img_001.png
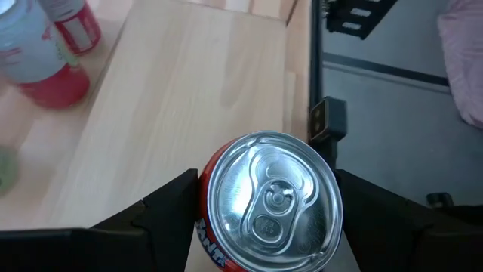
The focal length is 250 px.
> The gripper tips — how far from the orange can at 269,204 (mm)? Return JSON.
{"estimate_mm": 15}
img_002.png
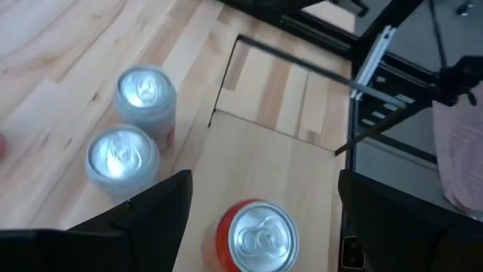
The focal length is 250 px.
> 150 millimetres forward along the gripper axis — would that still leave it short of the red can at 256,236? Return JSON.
{"estimate": false}
